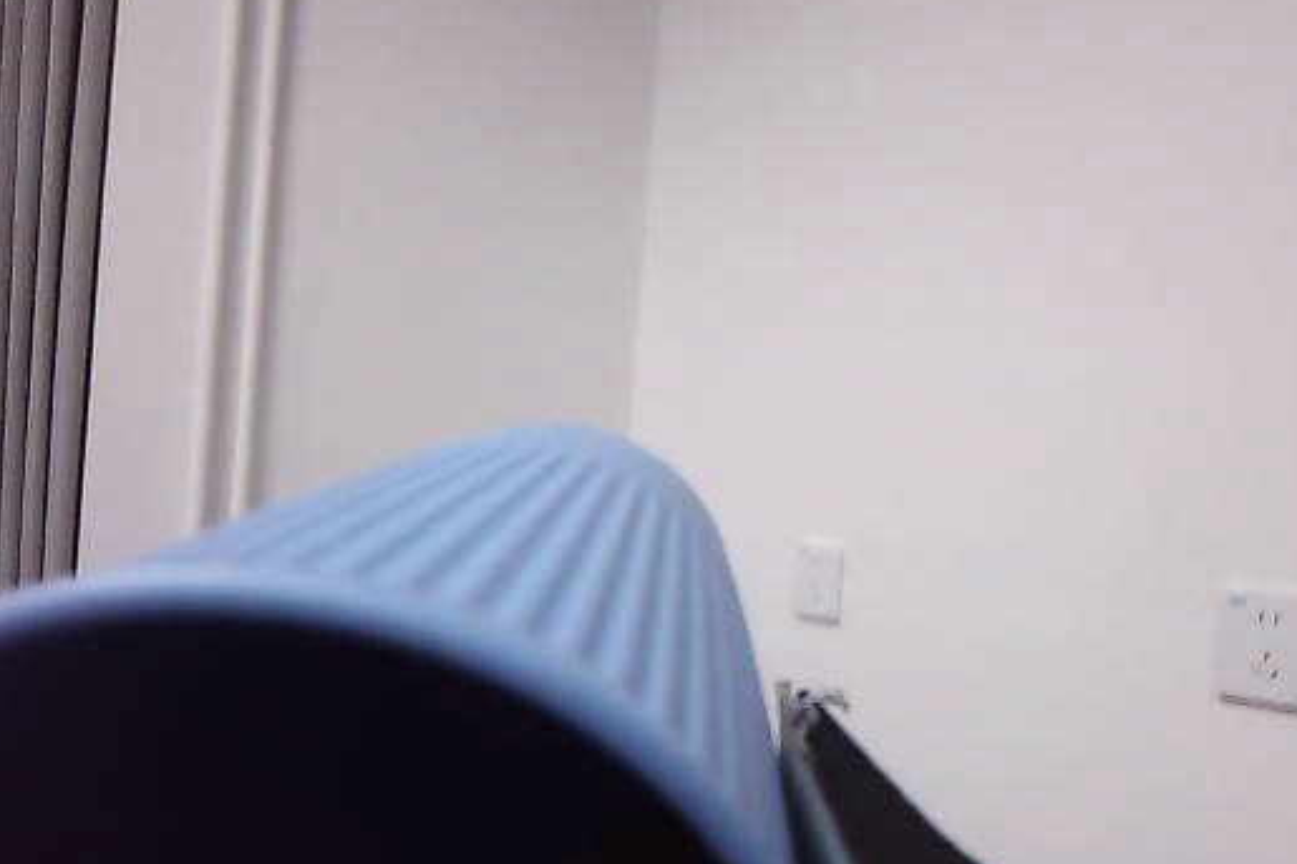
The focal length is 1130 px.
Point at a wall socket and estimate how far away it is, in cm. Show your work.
Position in the image: (1270, 633)
Edges: (1267, 706), (1274, 593)
Span in the image = √((1274 - 1267)² + (706 - 593)²) = 113 px
Physical span ≈ 9.3 cm
Depth = focal length · physical span / span in the image = 1130 · 9.3 / 113 = 93.0 cm
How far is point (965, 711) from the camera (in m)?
1.185
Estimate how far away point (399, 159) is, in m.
1.306
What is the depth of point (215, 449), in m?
1.195
